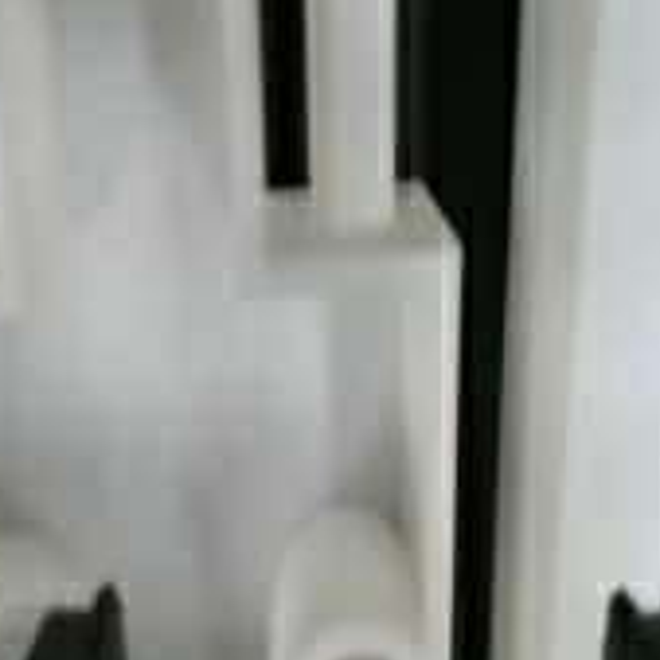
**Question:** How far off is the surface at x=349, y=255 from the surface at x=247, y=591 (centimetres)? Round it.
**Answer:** 6 centimetres

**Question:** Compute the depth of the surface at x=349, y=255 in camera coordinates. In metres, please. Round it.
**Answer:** 0.10 metres

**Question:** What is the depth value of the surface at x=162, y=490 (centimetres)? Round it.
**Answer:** 13 centimetres

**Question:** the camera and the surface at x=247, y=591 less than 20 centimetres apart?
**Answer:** Yes

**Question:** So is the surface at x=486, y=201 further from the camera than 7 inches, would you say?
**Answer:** No

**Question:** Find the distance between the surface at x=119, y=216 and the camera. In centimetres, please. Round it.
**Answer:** 12 centimetres

